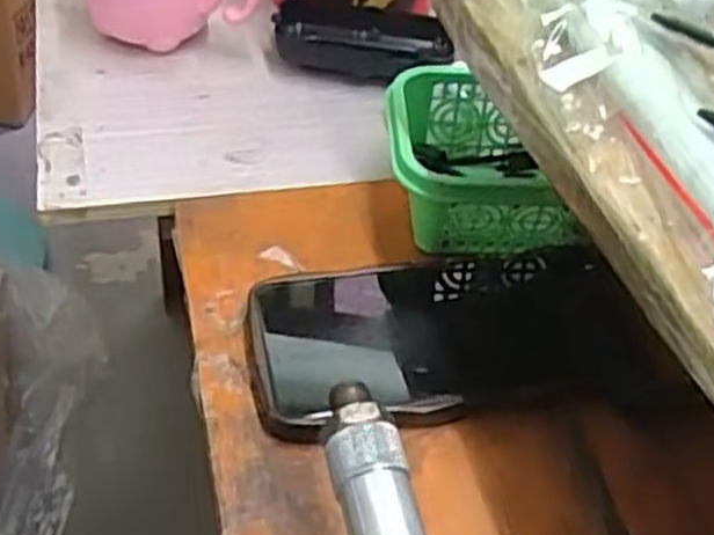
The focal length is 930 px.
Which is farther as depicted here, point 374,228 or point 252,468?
point 374,228

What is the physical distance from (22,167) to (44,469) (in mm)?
872

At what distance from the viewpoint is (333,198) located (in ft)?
1.559

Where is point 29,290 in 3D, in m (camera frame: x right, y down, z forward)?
(-0.270, 0.017, 0.774)

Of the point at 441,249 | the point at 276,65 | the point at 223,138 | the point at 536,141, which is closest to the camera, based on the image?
the point at 536,141

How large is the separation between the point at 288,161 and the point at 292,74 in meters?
0.081

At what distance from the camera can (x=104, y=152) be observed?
48.0 centimetres

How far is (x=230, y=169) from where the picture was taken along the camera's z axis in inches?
18.99

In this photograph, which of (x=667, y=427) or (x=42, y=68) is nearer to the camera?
(x=667, y=427)

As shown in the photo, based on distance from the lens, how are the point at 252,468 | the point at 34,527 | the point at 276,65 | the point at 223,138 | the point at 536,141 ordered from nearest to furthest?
the point at 536,141
the point at 252,468
the point at 223,138
the point at 276,65
the point at 34,527

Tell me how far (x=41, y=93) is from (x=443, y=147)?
227 millimetres

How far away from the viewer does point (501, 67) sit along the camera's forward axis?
0.330 meters

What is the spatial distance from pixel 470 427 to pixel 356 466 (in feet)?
0.369

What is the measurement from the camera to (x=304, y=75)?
21.40 inches

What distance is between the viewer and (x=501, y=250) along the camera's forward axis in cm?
44.3

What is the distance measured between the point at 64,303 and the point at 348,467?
1.841 feet

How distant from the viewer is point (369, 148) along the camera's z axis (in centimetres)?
49.3

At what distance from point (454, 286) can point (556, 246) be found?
2.08 inches

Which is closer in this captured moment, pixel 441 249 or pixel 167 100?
pixel 441 249

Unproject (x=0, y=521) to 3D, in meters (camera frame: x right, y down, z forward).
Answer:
(-0.289, 0.205, 0.779)

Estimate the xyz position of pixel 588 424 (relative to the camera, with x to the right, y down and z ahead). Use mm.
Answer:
(93, 63, 379)

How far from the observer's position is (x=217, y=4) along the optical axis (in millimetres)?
540

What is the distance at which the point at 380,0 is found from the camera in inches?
21.74
